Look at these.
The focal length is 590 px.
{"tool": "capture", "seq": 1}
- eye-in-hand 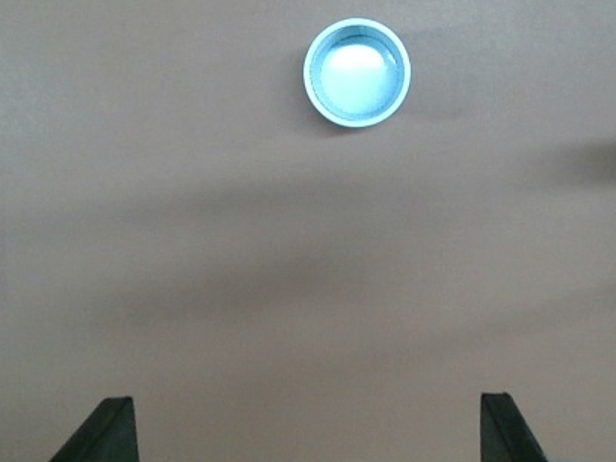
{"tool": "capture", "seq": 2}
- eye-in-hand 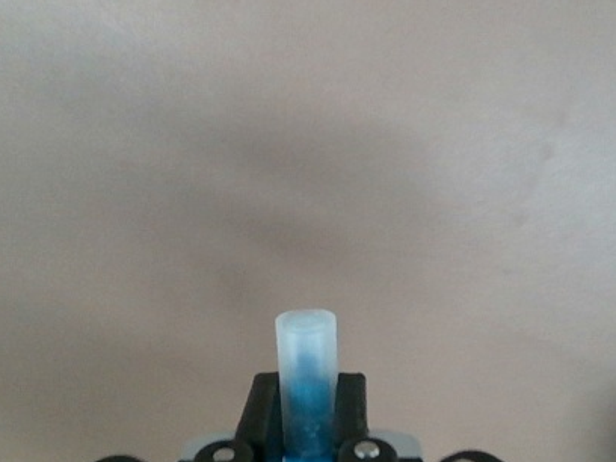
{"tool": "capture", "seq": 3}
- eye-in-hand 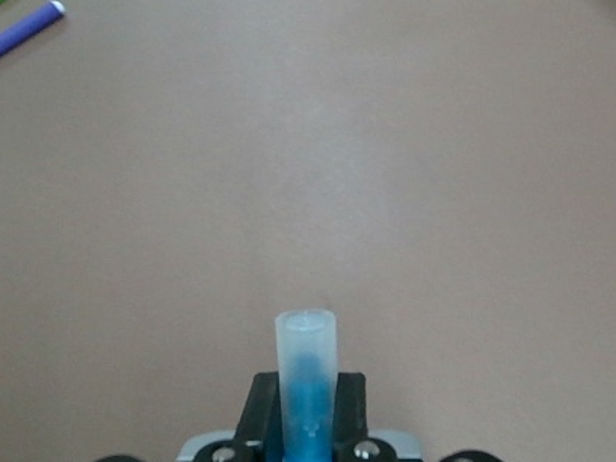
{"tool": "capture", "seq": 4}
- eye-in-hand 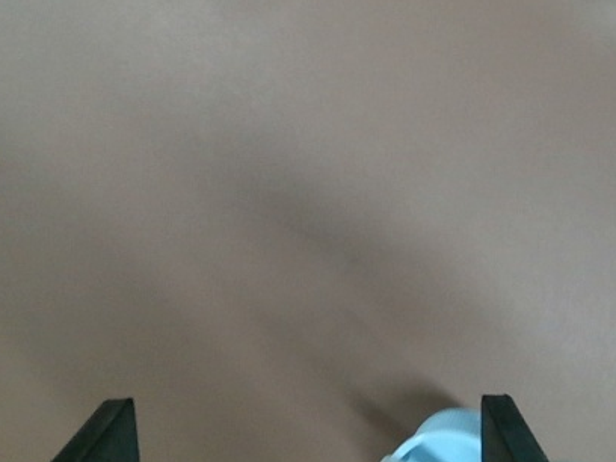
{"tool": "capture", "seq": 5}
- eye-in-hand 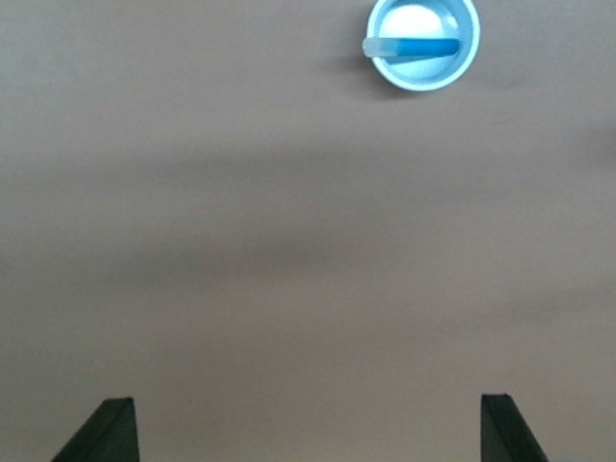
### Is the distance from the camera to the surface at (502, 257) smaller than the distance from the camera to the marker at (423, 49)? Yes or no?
No.

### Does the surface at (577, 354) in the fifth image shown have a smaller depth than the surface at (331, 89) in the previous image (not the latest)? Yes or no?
No.

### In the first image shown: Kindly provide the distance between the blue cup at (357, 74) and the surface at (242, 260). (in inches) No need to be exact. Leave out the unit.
9

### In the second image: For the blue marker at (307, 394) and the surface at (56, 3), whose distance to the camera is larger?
surface at (56, 3)

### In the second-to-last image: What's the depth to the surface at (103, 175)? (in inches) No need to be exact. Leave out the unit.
23

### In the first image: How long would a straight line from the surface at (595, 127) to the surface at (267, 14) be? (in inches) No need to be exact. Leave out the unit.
14

